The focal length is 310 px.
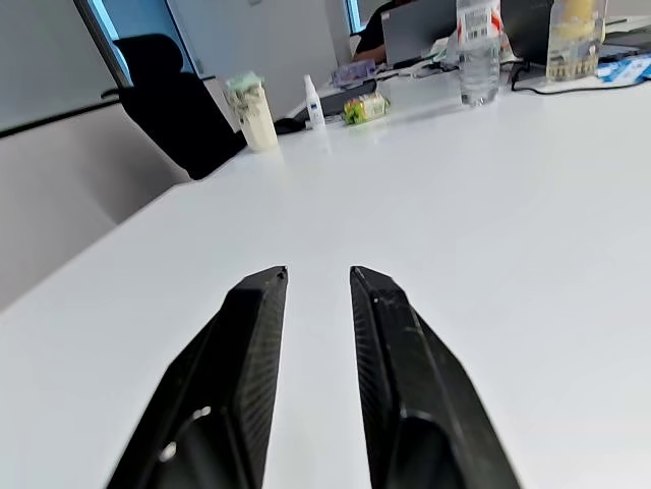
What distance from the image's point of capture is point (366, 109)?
676 millimetres

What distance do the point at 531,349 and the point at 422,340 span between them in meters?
0.140

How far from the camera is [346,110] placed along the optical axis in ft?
2.287

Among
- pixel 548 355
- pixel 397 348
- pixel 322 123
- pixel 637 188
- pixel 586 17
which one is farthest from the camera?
pixel 322 123

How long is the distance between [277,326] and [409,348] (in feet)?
0.117

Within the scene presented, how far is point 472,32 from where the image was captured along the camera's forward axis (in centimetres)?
48.0

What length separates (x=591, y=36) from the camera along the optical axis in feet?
1.540

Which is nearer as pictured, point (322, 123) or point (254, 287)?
point (254, 287)

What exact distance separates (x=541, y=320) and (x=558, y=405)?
0.171 feet

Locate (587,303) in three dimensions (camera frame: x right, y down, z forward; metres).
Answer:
(0.149, 0.025, 0.178)

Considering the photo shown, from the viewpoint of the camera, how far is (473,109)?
54.3 centimetres

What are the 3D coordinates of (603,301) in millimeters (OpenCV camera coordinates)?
(157, 24, 176)

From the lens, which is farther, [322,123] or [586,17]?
[322,123]

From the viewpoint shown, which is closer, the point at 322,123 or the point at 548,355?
the point at 548,355

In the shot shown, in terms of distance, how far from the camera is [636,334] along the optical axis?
0.156 meters

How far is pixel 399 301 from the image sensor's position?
0.232 ft

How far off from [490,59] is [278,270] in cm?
59.1

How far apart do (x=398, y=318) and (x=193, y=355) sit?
0.043 meters

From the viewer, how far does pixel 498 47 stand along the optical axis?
490 mm

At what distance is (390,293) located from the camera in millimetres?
73

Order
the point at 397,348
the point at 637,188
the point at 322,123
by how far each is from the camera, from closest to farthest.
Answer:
the point at 397,348, the point at 637,188, the point at 322,123

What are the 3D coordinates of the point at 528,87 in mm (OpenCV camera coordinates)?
(356, -309, 551)

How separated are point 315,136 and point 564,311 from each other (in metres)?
0.655
